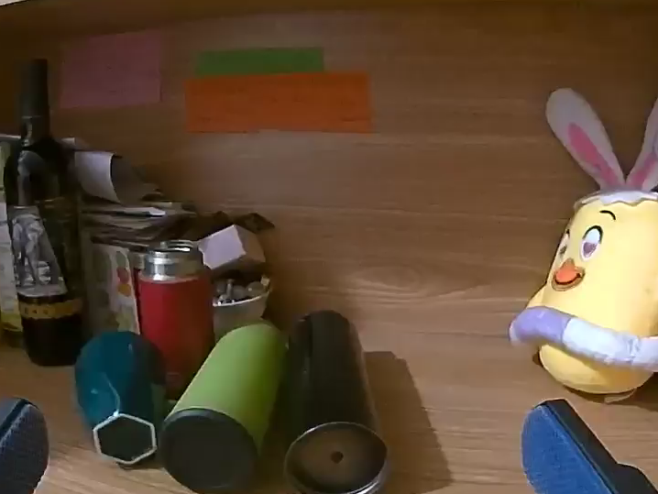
Is the chick toy at <615, 290> on the right-hand or left-hand side of the green tumbler at <213, 431> in this picture?
Answer: right
Is the green tumbler at <213, 431> too wide to fit between gripper fingers opened all the way to 3 centimetres? Reply YES or NO.
Answer: YES
Compared to the chick toy at <615, 290>, which way vertically is the green tumbler at <213, 431> in the image, down or up?
Answer: down
